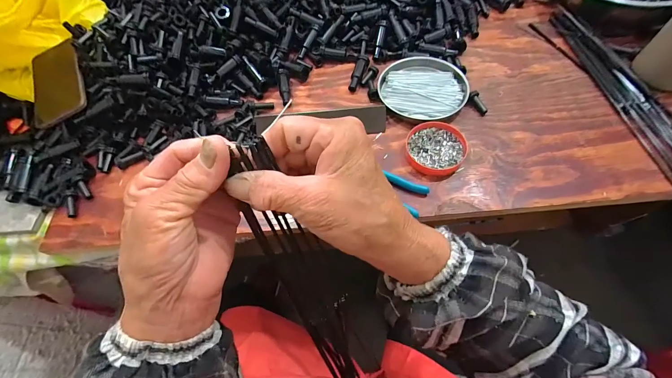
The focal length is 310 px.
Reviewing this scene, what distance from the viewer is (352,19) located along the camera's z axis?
55.8 centimetres

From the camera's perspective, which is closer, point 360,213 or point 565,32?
point 360,213

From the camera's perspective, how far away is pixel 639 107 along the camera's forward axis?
0.46 metres

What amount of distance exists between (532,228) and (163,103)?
1270 mm

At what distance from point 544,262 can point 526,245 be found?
0.278 ft

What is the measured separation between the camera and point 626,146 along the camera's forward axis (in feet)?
1.41

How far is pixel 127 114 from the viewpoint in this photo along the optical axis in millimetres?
486

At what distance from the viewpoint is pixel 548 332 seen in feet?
0.70

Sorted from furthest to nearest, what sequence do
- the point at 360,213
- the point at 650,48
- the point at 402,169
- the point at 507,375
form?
the point at 650,48 > the point at 402,169 > the point at 507,375 > the point at 360,213

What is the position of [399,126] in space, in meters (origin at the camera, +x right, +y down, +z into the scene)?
(0.095, -0.094, 0.467)

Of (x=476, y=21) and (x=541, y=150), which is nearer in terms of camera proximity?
(x=541, y=150)

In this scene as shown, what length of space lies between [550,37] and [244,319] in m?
0.74

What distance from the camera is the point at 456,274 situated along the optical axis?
20.5cm

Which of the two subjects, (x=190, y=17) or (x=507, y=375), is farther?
(x=190, y=17)

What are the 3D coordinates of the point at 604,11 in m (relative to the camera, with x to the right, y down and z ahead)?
(0.470, -0.310, 0.545)

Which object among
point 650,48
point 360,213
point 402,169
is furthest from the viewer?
point 650,48

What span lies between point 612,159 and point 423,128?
0.25 metres

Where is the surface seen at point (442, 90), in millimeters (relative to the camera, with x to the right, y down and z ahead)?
(171, -158, 499)

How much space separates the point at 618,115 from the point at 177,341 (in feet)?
2.02

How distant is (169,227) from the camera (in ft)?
0.57

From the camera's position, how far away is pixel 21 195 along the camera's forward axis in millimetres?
441

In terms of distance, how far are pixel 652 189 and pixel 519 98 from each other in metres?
0.20

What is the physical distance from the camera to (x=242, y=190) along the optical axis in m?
0.19
